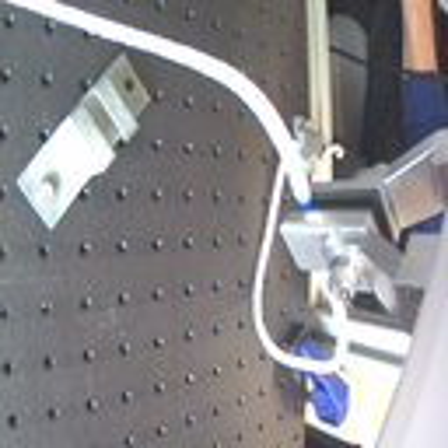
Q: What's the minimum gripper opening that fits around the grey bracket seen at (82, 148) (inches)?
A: Around 1.2 in.
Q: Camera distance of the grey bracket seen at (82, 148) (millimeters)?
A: Around 193 mm.
